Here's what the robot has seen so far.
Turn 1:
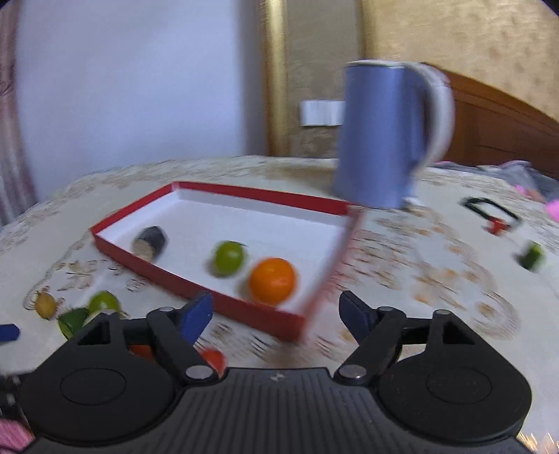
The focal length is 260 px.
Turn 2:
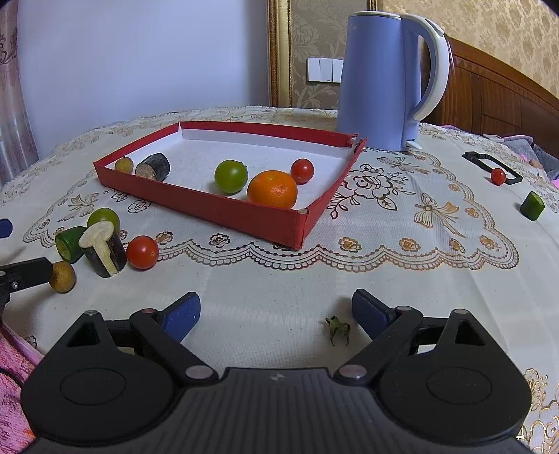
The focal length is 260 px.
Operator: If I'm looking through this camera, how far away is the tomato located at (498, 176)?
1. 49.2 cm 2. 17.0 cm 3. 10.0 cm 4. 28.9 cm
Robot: 4. 28.9 cm
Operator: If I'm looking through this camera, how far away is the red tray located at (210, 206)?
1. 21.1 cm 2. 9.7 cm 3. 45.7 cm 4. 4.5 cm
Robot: 1. 21.1 cm
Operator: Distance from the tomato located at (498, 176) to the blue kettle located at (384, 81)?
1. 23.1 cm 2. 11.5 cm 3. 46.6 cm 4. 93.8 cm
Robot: 1. 23.1 cm
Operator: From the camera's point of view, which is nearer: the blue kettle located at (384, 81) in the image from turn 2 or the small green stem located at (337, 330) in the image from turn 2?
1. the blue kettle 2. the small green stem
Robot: 2. the small green stem
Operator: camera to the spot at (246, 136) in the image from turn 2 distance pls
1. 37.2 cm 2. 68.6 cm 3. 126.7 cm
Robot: 1. 37.2 cm
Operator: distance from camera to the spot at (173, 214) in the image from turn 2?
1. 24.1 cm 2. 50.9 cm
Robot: 1. 24.1 cm
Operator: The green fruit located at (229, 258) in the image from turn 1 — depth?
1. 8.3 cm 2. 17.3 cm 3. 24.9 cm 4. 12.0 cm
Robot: 3. 24.9 cm
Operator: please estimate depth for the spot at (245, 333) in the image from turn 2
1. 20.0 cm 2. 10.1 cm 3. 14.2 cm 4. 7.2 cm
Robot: 3. 14.2 cm
